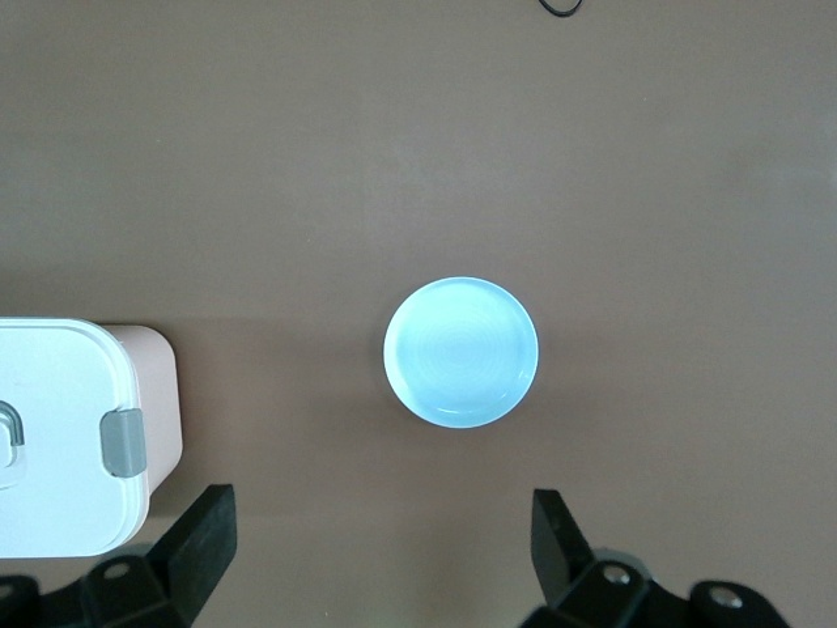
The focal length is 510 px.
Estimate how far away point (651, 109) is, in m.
0.59
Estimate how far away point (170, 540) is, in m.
0.12
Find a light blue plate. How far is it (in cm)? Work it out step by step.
Location: (461, 343)
Opposite edges: (407, 298), (514, 406)
Size in pixels = sqrt((514 - 407)**2 + (406 - 298)**2) = 152 px
True size ~ 18.4 cm
Distance from the camera = focal length * true size / size in pixels = 510 * 18.4 / 152 = 61.7 cm
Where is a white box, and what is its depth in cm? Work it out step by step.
Location: (92, 438)
Opposite edges: (90, 323), (90, 555)
Size in pixels = 555 - 323 = 232 px
True size ~ 23.1 cm
Distance from the camera = focal length * true size / size in pixels = 510 * 23.1 / 232 = 50.8 cm
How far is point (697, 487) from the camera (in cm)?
63.9
